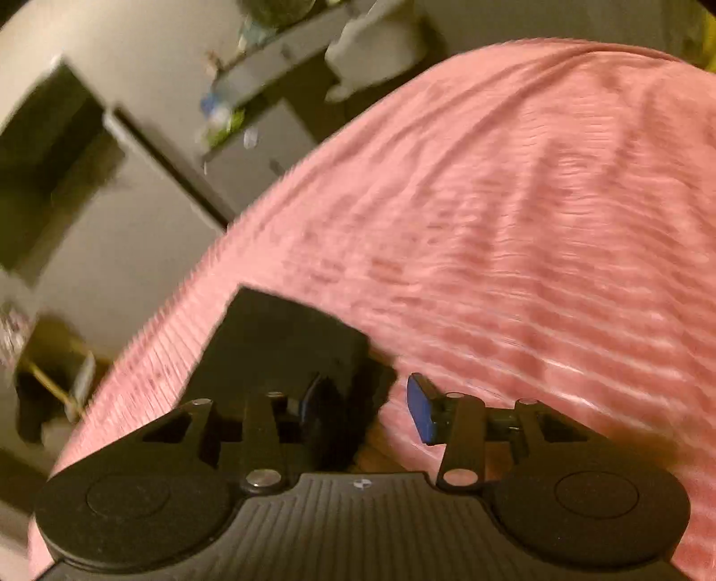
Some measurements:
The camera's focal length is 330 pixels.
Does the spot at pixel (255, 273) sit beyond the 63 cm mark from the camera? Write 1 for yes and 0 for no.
0
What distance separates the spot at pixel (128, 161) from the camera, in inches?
The depth is 52.1 in.
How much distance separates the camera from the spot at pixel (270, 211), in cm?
Approximately 42.6 cm.
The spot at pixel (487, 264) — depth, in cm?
Its depth is about 19.4 cm.
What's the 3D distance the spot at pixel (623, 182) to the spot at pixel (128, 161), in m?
About 1.927 m apart.
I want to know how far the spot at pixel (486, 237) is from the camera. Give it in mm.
207 mm from the camera.
